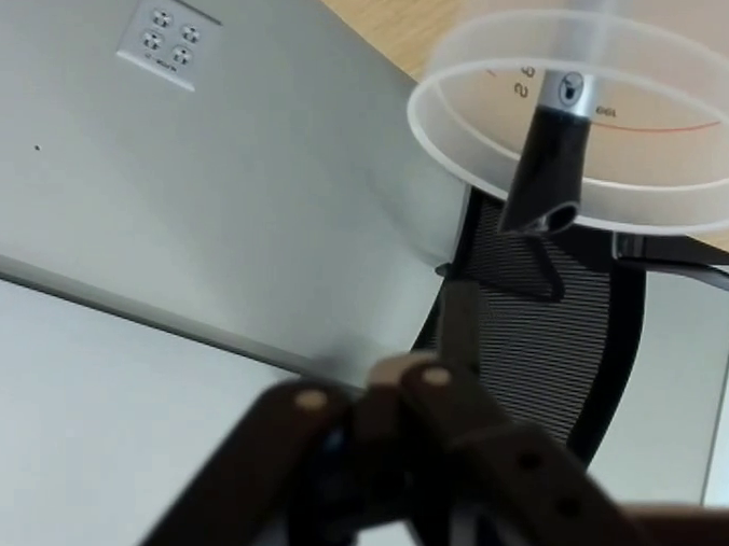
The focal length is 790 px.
> what is distance of the outlet located at (x=168, y=37) to the camera
[feet] Reply in plain English.
Roughly 4.0 feet.
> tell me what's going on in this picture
it's a tilted view of a room with a see-through plastic cup near a light wood surface, and a pen-like thing with a dark tip in front of it. a mesh-backed chair sits by a pale wall that has an outlet on it. blurry dark gripper parts fill the bottom of the view.
> the depth at the cup located at (x=689, y=45)? [feet] Reply in plain English.
That's 0.5 feet.
> Could you work out the distance between the cup located at (x=689, y=45) and the outlet located at (x=168, y=37)? [feet] Reply in plain English.
Close to 3.9 feet.
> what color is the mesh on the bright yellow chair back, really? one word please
black
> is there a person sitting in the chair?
no, the chair is empty.
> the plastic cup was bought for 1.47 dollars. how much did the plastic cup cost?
the plastic cup cost 1.47 dollars.
